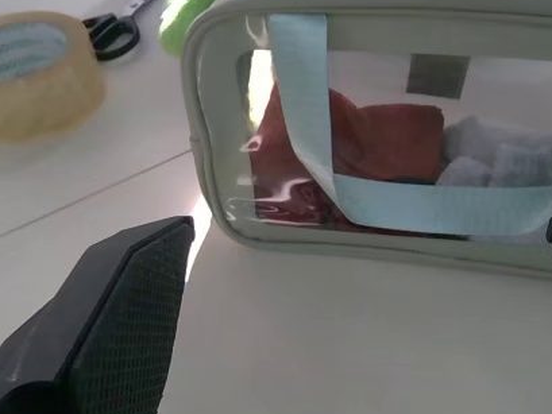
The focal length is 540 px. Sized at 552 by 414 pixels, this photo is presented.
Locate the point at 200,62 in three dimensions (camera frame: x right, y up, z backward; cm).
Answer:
(-3.4, 6.6, -24.6)

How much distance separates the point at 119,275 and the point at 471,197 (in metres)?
0.22

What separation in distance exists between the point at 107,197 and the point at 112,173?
0.076 ft

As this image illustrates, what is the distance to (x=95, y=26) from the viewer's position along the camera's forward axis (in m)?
0.47

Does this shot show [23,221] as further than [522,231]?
Yes

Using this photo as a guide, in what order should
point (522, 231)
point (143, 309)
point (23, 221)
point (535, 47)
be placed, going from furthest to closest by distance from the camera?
1. point (23, 221)
2. point (522, 231)
3. point (535, 47)
4. point (143, 309)

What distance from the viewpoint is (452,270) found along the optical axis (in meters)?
0.29

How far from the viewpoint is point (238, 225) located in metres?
0.31

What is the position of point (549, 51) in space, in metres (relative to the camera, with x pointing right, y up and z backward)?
(0.110, 0.062, -0.203)

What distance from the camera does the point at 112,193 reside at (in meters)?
0.35

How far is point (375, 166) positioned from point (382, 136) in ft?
0.05

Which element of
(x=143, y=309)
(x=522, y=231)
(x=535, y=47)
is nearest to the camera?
(x=143, y=309)

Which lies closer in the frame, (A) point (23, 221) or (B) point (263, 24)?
(B) point (263, 24)

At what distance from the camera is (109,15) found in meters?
0.49

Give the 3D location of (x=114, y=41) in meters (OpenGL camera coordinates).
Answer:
(-0.140, 0.145, -0.475)

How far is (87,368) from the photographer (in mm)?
64

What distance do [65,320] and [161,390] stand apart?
2.5 cm

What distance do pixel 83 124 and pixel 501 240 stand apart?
30.1cm

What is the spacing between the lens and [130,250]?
3.16 inches

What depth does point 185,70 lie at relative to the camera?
9.84 inches

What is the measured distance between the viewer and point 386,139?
26.7 centimetres

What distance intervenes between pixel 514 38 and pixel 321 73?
0.08 meters

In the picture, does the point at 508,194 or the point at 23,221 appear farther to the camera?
the point at 23,221
